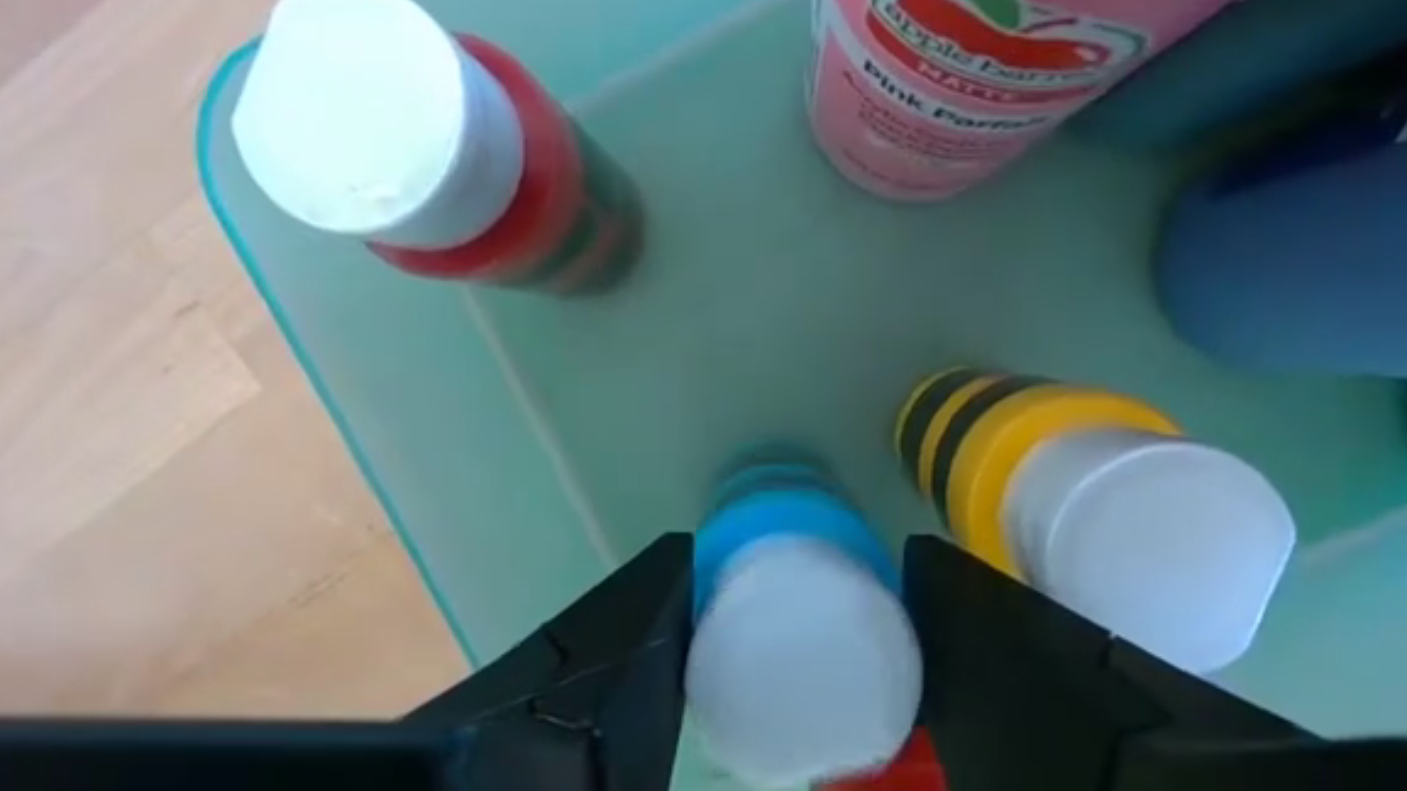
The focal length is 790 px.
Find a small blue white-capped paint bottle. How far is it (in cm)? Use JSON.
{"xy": [804, 655], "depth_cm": 8.5}
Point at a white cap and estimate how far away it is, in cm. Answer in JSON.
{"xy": [377, 125], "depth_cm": 8.4}
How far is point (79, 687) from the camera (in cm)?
20.8
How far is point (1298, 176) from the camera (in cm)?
12.8
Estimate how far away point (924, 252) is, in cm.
18.2
